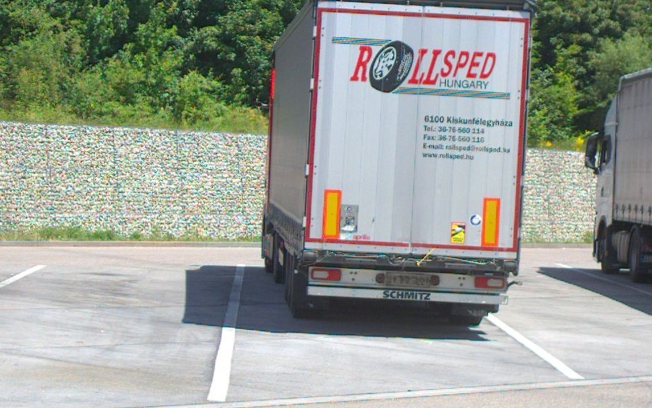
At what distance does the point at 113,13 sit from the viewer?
5654 centimetres

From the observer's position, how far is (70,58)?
54.8 m

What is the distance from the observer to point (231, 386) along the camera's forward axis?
20.1m

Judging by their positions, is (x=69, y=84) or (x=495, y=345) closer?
(x=495, y=345)

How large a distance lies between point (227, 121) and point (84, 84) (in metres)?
3.82

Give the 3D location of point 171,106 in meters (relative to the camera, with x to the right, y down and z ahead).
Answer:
(-3.84, -2.41, 57.27)

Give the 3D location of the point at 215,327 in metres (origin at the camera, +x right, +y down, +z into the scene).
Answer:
(-1.30, 1.44, 26.98)

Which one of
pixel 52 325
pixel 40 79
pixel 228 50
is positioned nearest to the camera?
pixel 52 325

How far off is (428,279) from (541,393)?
262 inches

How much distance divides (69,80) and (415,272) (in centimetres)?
2916

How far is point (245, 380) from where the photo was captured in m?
20.8

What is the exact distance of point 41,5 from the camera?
53.9 meters

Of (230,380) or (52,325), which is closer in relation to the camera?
(230,380)

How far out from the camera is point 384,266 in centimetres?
2804

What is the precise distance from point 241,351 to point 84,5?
33.5 m

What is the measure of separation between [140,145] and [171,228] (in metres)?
2.05

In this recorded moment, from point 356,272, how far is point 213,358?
4542 millimetres

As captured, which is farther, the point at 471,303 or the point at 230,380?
the point at 471,303

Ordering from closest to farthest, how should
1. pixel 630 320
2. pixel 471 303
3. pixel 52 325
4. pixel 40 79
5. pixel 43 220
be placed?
pixel 52 325 < pixel 471 303 < pixel 630 320 < pixel 43 220 < pixel 40 79

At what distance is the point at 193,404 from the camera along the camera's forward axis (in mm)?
18752

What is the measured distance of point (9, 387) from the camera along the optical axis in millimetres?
19225

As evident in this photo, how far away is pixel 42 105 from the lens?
174 ft

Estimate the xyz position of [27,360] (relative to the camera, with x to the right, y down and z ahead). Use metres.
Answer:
(-2.84, 1.48, 21.76)
